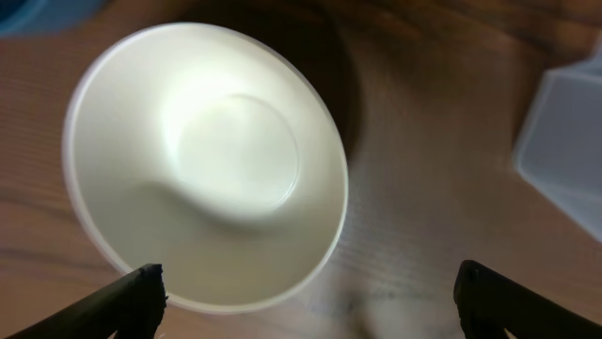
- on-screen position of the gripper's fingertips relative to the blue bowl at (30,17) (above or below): below
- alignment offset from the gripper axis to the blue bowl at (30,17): left 13.9 centimeters; up 7.4 centimeters
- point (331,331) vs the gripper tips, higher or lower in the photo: lower
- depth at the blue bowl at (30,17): 15.6 centimeters
